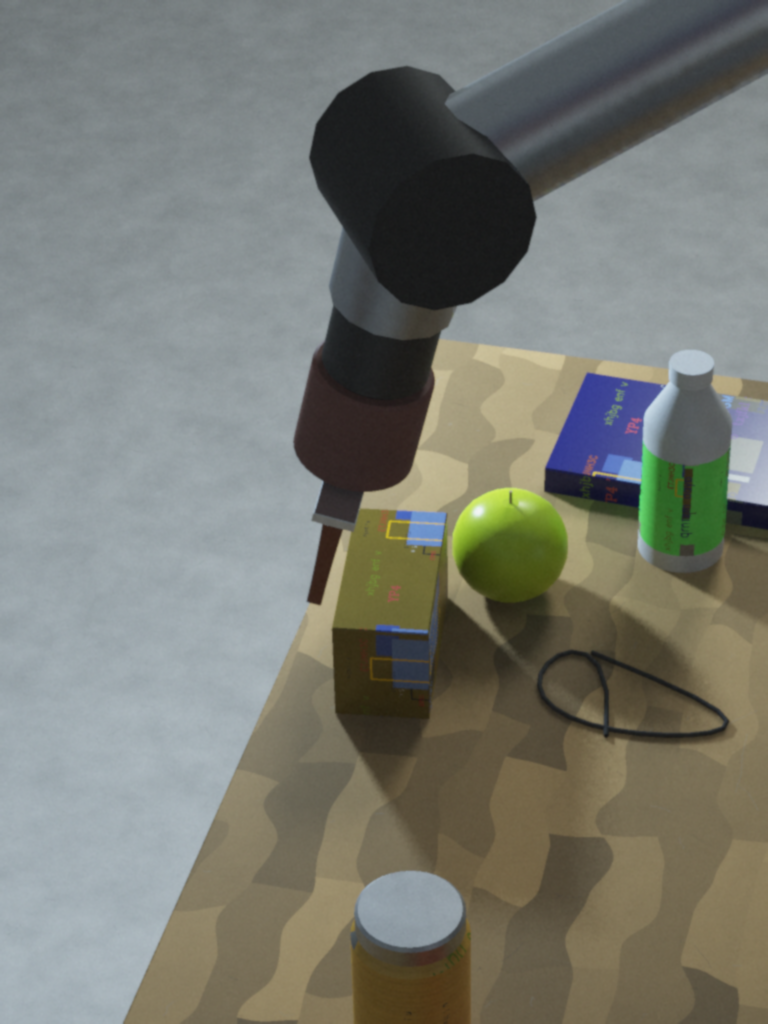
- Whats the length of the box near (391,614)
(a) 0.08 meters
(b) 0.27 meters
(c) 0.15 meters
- (c) 0.15 meters
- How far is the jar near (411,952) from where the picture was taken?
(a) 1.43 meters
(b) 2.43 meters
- (a) 1.43 meters
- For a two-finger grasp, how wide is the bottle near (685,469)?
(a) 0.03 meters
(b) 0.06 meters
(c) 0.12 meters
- (b) 0.06 meters
